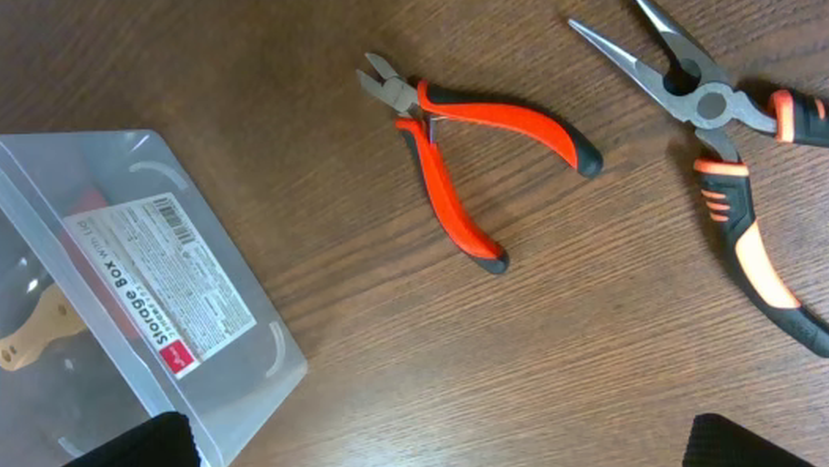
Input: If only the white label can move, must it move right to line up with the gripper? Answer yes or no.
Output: Yes
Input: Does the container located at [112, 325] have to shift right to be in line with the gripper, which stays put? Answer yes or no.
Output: Yes
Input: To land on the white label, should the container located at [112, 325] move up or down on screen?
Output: Up
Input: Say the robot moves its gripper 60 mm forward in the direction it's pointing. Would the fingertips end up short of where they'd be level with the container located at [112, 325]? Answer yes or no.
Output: Yes
